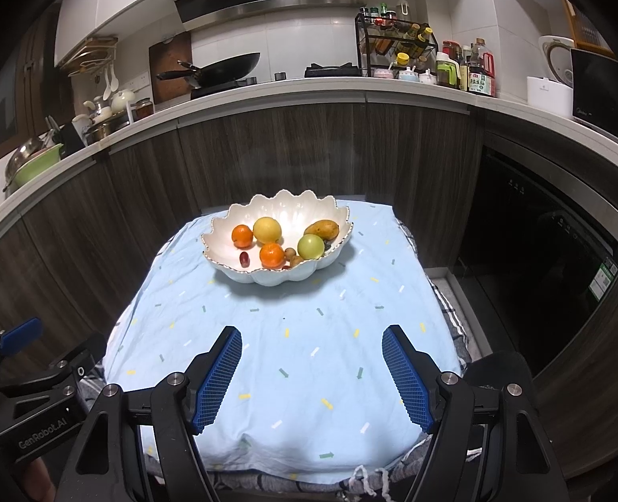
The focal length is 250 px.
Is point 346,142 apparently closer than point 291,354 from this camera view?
No

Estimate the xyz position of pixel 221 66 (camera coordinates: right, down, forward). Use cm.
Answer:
(-32.7, -69.7, 68.5)

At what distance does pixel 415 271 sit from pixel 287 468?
14.00 inches

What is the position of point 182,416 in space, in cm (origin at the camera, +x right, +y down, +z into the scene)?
(-3.9, 5.0, 5.5)

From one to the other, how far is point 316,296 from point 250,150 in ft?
1.766

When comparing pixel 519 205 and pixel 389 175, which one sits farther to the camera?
pixel 389 175

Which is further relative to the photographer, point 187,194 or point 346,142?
point 187,194

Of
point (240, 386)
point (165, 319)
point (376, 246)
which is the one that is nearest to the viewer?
point (240, 386)

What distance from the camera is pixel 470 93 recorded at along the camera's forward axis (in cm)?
52.7

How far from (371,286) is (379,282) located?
0.017m

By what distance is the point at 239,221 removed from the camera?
0.533 metres

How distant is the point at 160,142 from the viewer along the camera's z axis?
0.664 meters

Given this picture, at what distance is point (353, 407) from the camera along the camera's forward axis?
23.2cm

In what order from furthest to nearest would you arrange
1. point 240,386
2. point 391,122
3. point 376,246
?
point 391,122
point 376,246
point 240,386

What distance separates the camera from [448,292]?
947 mm

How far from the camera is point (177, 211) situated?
0.827m

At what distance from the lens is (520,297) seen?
0.513 metres

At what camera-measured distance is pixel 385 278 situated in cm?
39.7

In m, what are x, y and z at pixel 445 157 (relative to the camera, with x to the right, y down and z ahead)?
(0.456, -0.321, 0.691)

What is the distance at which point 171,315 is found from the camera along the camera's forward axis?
14.32 inches

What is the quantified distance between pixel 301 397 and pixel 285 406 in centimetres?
2.3

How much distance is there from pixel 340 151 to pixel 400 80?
298 millimetres

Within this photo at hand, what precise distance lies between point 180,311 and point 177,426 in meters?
0.376
